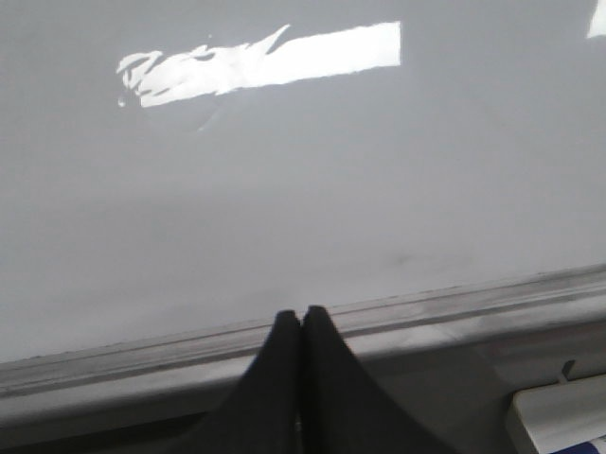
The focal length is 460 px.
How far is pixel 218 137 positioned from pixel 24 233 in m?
0.077

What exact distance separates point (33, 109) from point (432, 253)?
16.4cm

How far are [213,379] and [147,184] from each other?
0.075 m

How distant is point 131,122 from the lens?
0.579 feet

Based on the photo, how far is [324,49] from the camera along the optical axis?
7.54 inches

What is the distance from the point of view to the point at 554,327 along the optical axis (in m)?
0.186

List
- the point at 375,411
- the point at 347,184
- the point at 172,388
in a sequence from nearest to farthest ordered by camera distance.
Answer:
the point at 375,411 → the point at 172,388 → the point at 347,184

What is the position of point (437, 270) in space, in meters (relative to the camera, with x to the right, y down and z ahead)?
(0.054, 0.022, 0.193)

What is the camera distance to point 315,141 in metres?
0.187

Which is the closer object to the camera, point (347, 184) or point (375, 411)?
point (375, 411)

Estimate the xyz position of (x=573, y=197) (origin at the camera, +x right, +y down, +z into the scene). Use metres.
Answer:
(0.112, -0.008, 0.196)

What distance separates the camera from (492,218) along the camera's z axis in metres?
0.197

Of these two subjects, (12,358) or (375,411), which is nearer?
(375,411)

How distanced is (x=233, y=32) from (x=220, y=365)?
0.128 meters

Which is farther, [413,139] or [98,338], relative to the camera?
[413,139]

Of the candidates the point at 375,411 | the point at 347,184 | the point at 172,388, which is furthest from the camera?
the point at 347,184

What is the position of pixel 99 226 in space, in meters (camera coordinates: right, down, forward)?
(-0.076, 0.003, 0.170)

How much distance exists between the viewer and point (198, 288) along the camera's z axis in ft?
0.574

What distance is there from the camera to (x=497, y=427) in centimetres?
29.7

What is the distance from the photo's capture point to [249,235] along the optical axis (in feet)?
0.586

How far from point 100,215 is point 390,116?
12.0 cm

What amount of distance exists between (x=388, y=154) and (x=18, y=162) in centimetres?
14.0

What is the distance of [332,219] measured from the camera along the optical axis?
18.4 cm
